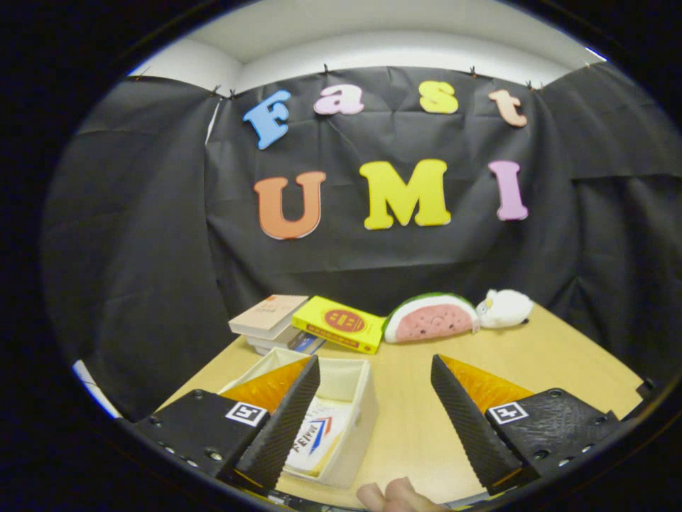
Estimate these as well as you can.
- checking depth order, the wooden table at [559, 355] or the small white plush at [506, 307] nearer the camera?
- The wooden table.
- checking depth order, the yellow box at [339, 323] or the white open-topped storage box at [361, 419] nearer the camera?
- The white open-topped storage box.
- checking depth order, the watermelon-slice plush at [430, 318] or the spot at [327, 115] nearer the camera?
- The watermelon-slice plush at [430, 318].
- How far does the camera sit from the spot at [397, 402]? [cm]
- 37.5 cm.
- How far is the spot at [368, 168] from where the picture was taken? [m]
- 0.886 m.
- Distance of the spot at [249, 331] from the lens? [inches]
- 23.3 in.
